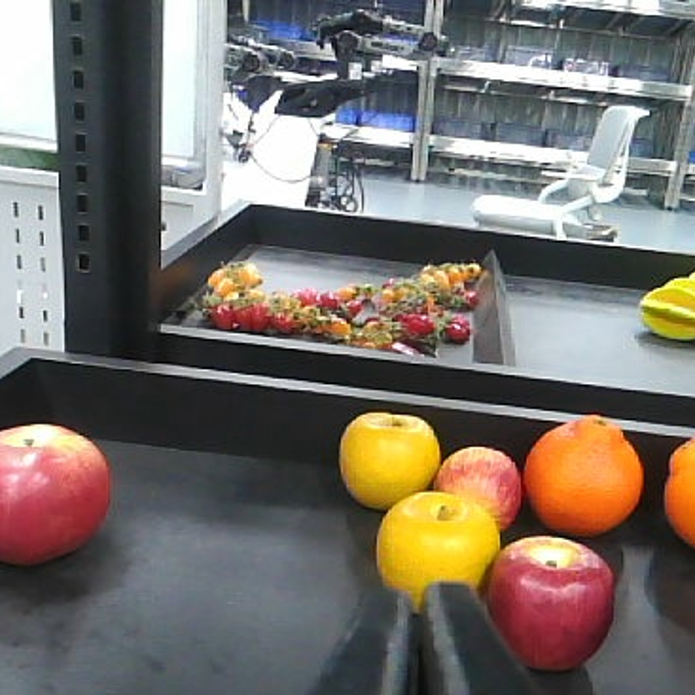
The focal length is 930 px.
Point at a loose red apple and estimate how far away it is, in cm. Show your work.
Position in the image: (553, 601)
Opposite edges: (539, 669), (558, 538)
Size in the image = sqrt((558 - 539)^2 + (669 - 538)^2) = 132 px
Actual size: about 8.2 cm
Depth = focal length * actual size / size in the image = 930 * 8.2 / 132 = 57.8 cm
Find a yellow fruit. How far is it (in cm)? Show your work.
Position in the image: (440, 546)
Opposite edges: (378, 562), (499, 524)
Size in the image = sqrt((499 - 378)^2 + (562 - 524)^2) = 127 px
Actual size: about 8.6 cm
Depth = focal length * actual size / size in the image = 930 * 8.6 / 127 = 63.0 cm
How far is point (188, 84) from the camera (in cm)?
139.9
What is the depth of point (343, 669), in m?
0.09
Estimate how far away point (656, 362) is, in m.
1.22
